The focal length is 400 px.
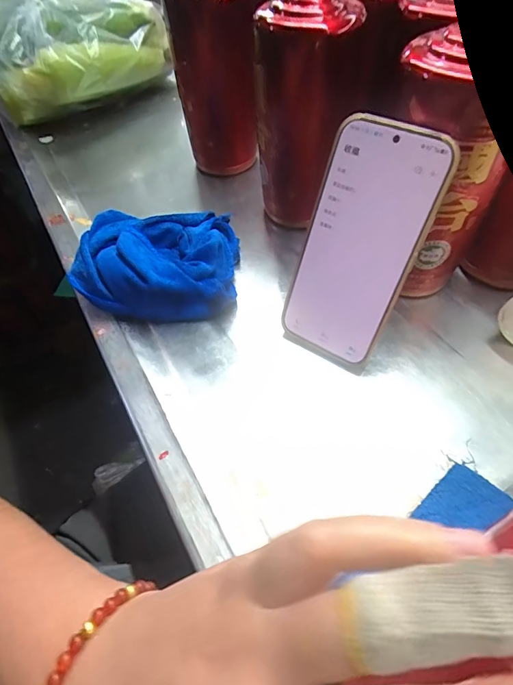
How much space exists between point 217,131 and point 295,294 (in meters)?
0.243

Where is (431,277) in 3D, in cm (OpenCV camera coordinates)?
(13.9, -5.1, 31.7)

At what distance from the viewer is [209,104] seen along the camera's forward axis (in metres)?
0.416

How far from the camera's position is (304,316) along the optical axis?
30.9 centimetres

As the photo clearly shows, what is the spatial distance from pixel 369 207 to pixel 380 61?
146 mm

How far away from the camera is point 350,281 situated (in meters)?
0.281

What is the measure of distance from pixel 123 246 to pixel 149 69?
0.379 m

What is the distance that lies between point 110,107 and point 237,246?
364 mm

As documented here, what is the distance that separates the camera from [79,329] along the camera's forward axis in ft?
3.698

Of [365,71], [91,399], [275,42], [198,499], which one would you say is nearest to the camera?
[198,499]

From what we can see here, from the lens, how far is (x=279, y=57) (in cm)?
28.7

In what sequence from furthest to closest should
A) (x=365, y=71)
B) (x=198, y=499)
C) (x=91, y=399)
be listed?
(x=91, y=399) > (x=365, y=71) > (x=198, y=499)

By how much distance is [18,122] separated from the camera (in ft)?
1.867

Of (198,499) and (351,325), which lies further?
(351,325)

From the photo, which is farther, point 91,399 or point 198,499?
point 91,399

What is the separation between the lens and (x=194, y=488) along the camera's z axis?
256 mm

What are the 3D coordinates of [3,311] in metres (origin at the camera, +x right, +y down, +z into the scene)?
(-0.637, -0.078, 1.008)

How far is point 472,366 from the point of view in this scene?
0.301 meters

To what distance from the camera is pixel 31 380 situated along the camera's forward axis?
3.626 ft

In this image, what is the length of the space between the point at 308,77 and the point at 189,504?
312 millimetres

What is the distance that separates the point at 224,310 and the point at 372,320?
0.123 meters

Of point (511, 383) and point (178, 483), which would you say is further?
point (511, 383)

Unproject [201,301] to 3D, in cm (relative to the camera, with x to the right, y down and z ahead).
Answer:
(-4.6, -3.4, 33.2)
